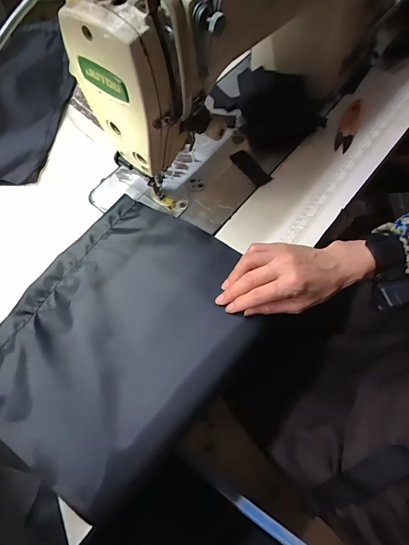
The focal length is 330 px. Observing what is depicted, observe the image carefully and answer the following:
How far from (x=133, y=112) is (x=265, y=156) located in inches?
9.87

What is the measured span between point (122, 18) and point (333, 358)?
520 mm

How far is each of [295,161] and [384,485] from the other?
42.5 centimetres

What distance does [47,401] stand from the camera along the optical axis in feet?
1.15

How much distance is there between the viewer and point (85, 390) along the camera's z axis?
1.175 feet

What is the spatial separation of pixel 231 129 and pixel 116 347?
0.36 meters

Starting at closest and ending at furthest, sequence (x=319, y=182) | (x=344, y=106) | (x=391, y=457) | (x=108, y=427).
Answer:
1. (x=108, y=427)
2. (x=391, y=457)
3. (x=319, y=182)
4. (x=344, y=106)

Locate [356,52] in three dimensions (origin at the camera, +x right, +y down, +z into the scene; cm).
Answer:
(24.2, -35.1, 52.8)

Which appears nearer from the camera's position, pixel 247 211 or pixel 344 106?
pixel 247 211

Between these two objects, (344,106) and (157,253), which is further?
(344,106)

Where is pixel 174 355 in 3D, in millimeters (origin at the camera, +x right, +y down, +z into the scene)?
(-35, 96, 384)

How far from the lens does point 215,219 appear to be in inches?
17.54

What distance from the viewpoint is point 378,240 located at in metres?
0.39

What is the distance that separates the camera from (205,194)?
1.508 feet

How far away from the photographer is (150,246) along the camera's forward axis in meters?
0.42

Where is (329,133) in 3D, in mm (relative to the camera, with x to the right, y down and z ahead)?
(182, -204, 486)

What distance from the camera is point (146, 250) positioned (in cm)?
41.6

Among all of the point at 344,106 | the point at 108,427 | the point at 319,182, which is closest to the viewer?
the point at 108,427

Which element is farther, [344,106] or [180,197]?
[344,106]

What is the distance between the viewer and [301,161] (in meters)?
0.48

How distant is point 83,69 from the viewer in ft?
0.92

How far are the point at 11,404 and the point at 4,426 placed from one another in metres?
0.02

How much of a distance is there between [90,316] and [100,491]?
6.97 inches
